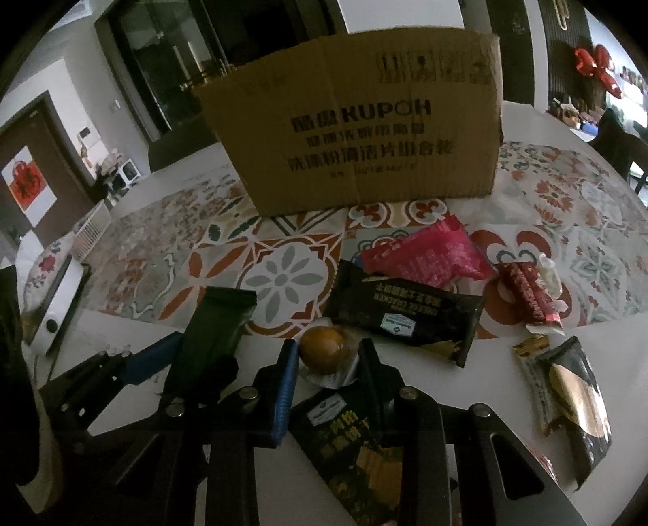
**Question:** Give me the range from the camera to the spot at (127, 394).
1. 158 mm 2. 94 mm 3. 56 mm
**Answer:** 1. 158 mm

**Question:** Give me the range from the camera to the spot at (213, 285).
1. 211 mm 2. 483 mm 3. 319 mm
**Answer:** 1. 211 mm

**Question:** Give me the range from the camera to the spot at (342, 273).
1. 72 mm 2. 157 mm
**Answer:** 2. 157 mm

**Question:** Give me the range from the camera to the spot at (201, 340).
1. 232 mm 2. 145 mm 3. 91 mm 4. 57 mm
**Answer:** 2. 145 mm

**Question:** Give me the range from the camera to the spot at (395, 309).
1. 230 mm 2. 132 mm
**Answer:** 2. 132 mm

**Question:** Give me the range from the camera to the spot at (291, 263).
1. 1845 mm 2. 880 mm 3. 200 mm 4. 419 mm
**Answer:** 3. 200 mm

